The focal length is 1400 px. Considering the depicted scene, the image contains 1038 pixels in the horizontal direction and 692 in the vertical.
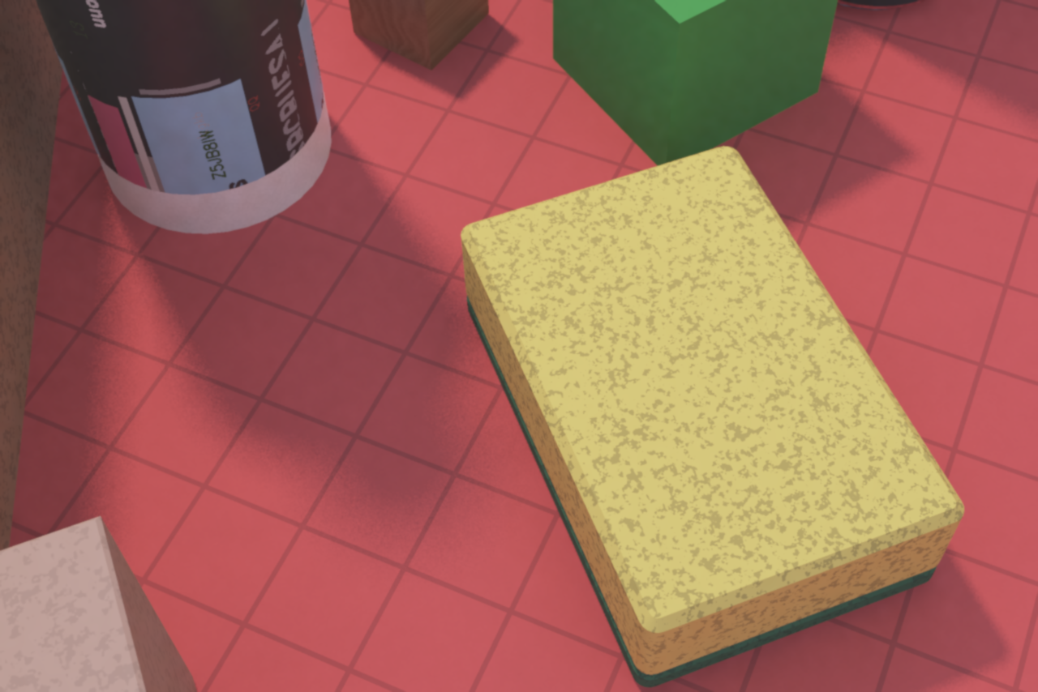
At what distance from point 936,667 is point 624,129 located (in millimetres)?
159

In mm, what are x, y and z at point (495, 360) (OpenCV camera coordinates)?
(-5, 3, 321)

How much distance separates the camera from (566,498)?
29.0 centimetres

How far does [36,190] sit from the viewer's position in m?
0.349

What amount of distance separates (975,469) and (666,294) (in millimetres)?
79

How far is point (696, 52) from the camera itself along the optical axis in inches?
12.95

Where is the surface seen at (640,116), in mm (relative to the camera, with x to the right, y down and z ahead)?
(31, -58, 356)

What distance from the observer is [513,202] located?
0.355 meters

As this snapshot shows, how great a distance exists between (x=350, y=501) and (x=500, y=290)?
0.057 m

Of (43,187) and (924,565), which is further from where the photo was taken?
(43,187)

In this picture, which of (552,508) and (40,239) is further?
(40,239)

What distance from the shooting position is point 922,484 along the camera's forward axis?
27.2 cm

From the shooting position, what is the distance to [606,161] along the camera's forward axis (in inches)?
14.26

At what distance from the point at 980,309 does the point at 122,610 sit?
21.2cm

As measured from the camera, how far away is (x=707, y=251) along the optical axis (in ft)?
1.003

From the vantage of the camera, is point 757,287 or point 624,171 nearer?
point 757,287

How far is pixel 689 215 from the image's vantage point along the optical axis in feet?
1.022
